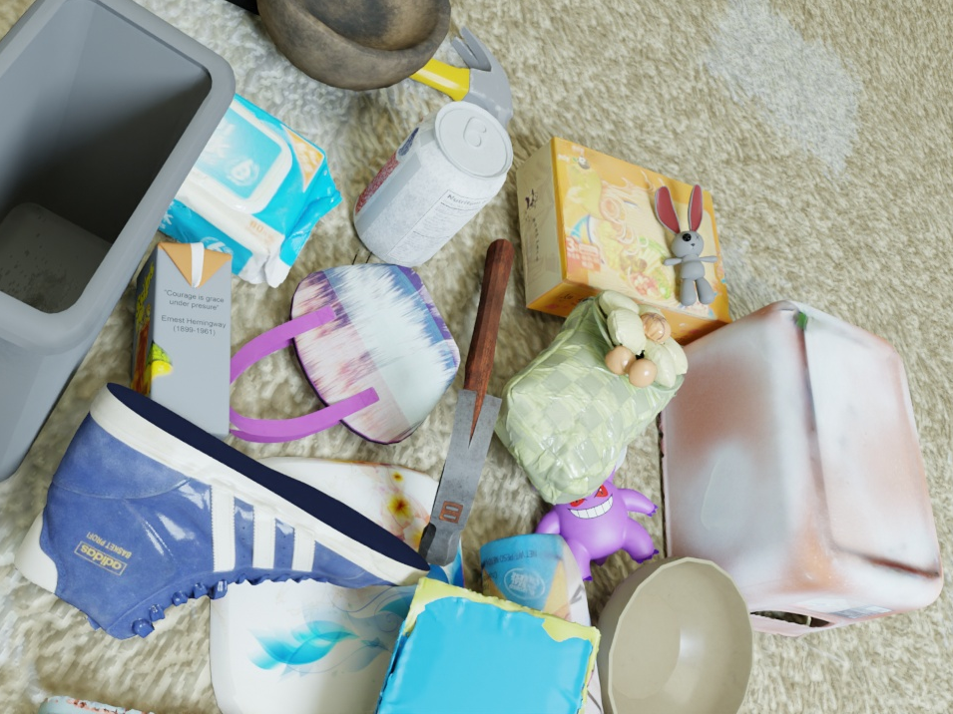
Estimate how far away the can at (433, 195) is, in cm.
71.6
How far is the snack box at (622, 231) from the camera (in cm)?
84.7
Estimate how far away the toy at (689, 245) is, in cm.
81.3
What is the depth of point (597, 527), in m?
0.700
